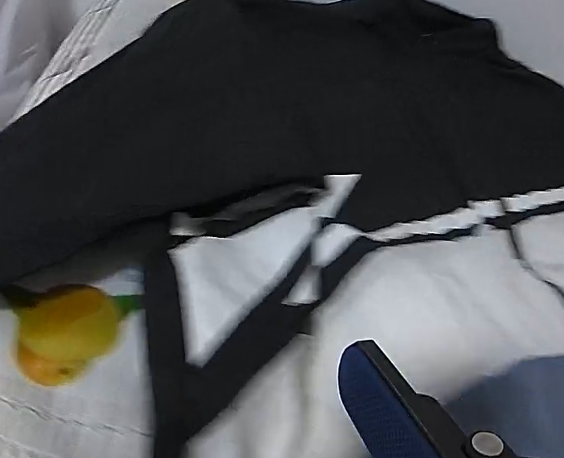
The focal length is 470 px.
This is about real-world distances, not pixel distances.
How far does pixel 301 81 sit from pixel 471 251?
8.73 inches

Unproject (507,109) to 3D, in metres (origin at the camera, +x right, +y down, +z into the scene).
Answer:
(0.263, -0.126, 0.483)

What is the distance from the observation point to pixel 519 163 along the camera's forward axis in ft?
1.358

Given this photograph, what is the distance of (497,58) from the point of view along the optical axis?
563mm

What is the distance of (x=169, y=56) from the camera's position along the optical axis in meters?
0.364

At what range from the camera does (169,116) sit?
0.313 m

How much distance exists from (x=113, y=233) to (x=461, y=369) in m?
0.193

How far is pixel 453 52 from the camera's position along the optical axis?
555mm

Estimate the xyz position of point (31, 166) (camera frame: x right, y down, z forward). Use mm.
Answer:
(-159, -40, 272)

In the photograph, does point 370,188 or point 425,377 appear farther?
point 370,188

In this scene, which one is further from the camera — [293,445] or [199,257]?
[199,257]

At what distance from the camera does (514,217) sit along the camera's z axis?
36.4 centimetres

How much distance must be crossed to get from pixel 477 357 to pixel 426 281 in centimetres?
5.3

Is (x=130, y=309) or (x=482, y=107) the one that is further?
(x=482, y=107)

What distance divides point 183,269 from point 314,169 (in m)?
0.145

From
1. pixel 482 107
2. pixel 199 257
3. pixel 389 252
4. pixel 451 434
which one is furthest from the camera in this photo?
pixel 482 107

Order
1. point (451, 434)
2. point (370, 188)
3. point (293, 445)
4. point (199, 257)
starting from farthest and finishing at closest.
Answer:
point (370, 188), point (199, 257), point (293, 445), point (451, 434)

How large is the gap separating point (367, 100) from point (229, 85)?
0.141m

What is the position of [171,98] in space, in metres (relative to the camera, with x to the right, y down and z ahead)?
(-0.078, -0.095, 0.329)

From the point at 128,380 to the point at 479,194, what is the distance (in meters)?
0.298

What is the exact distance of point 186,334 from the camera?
194 millimetres

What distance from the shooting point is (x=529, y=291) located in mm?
275

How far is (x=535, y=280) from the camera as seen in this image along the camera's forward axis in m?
0.289
